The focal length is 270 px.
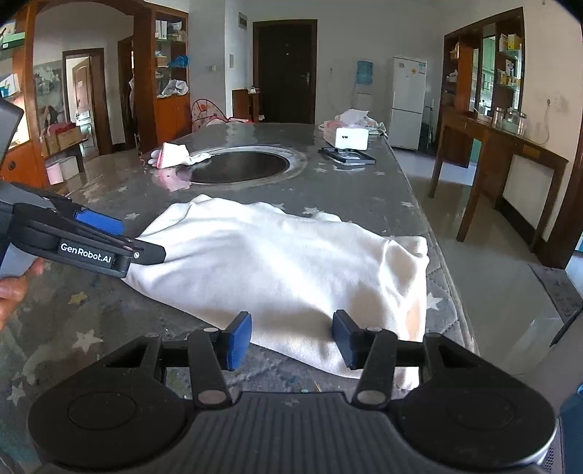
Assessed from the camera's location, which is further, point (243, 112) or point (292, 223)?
point (243, 112)

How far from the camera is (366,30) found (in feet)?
9.834

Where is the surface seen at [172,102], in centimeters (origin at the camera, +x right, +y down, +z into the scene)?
(-158.6, -200.8, 297.2)

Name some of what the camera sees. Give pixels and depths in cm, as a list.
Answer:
- bench (364, 190): 40.5 cm
- cloth (277, 263): 21.0 cm

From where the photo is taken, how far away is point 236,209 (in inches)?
11.30

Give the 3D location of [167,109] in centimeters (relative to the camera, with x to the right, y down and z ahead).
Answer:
(-162.2, -186.8, 293.3)

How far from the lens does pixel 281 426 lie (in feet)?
0.152

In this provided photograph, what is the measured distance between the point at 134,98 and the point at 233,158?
3.285 meters

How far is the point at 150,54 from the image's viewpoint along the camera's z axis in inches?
89.59

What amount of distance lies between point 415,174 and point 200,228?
295.2 centimetres

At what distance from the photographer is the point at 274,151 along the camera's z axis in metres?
0.604

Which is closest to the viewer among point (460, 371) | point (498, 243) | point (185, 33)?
point (460, 371)

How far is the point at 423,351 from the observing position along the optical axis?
7.7 cm

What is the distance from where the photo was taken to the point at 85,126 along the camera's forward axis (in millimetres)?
3215

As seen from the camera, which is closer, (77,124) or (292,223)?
(292,223)

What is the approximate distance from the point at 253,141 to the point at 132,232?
0.498 m

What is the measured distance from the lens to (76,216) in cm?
18.1

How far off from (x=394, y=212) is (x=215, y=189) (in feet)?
0.881
